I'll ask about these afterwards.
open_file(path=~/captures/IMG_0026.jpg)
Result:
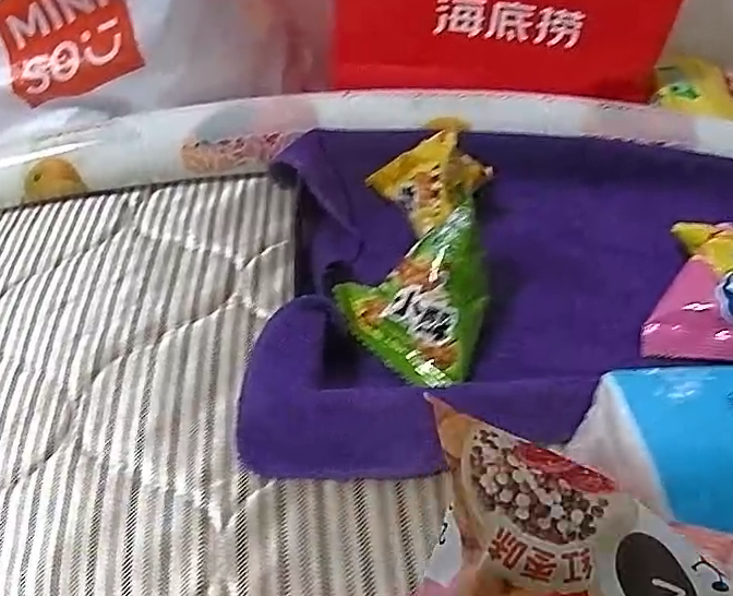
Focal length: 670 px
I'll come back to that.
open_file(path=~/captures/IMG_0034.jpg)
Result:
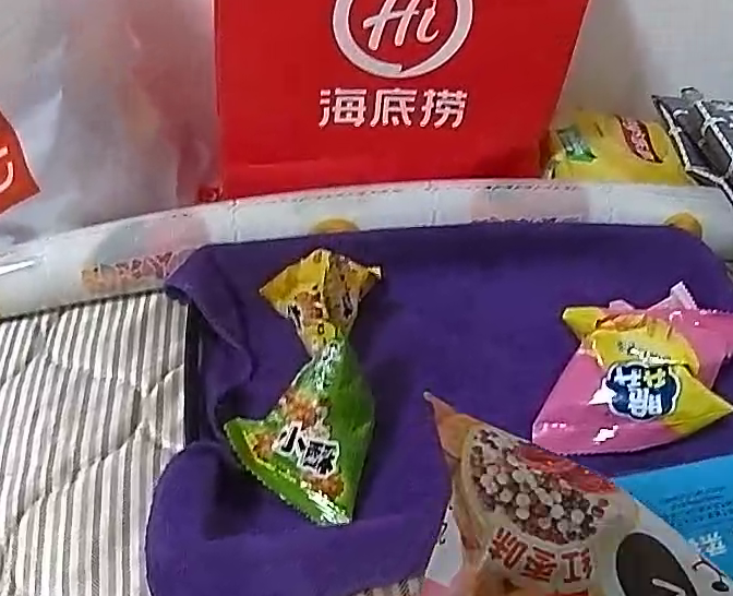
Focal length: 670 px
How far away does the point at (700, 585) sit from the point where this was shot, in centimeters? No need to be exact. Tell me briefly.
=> Roughly 8 centimetres.
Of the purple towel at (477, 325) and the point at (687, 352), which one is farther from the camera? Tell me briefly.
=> Probably the purple towel at (477, 325).
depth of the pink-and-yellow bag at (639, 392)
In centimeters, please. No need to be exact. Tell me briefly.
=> 30 centimetres.
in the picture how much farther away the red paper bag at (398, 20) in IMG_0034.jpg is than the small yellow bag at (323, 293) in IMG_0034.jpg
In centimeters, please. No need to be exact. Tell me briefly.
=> Close to 6 centimetres.
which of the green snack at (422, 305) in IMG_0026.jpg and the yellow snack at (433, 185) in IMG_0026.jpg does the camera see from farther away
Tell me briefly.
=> The yellow snack is deeper.
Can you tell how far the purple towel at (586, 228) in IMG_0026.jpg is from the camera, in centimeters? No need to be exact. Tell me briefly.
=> Depth: 38 centimetres.
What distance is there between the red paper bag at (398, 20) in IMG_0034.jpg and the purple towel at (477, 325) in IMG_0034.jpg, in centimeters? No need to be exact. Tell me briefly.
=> About 20 centimetres.
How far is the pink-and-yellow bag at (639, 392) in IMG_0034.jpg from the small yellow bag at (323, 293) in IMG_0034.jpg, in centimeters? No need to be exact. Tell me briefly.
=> approx 16 centimetres
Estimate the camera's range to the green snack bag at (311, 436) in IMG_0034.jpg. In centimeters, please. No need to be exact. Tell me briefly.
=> The camera is 29 centimetres from the green snack bag at (311, 436) in IMG_0034.jpg.
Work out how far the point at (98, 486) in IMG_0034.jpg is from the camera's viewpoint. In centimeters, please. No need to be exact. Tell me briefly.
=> 31 centimetres from the camera.
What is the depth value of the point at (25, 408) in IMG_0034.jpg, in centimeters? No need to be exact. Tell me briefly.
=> 35 centimetres or so.
